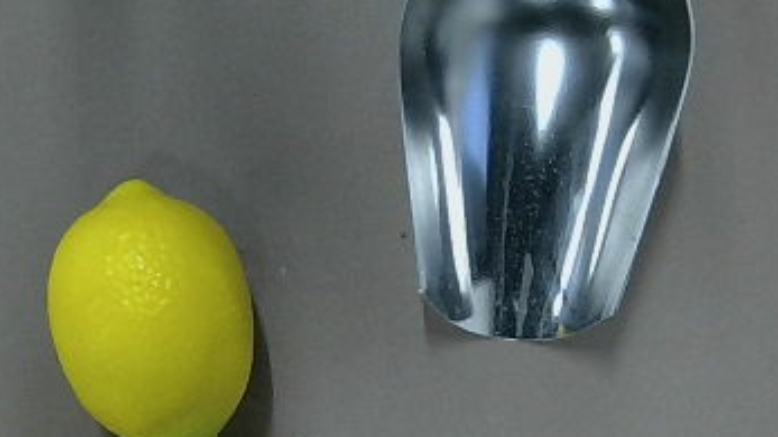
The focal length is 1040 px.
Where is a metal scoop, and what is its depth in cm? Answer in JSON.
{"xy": [545, 34], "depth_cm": 34.7}
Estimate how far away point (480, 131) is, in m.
0.35
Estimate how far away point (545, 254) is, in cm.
36.5
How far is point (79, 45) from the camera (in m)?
0.39
